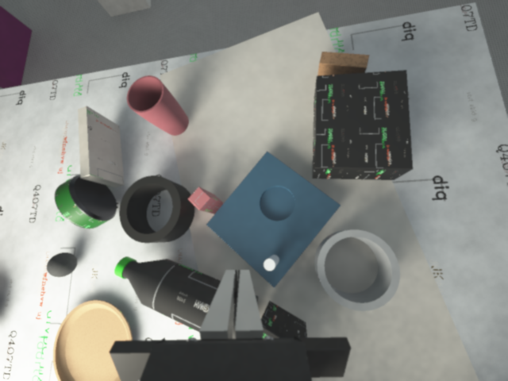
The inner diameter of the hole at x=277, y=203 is 5.2 cm.
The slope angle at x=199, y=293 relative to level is 34°.
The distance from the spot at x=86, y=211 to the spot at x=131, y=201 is 6.1 cm.
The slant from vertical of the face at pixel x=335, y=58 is 90°.
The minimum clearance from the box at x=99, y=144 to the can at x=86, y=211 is 0.5 cm.
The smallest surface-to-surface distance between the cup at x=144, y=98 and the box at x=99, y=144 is 8.7 cm.
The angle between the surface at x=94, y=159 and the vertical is 0°.
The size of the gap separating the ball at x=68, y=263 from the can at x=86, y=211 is 6.6 cm.
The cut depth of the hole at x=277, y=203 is 0.7 cm.
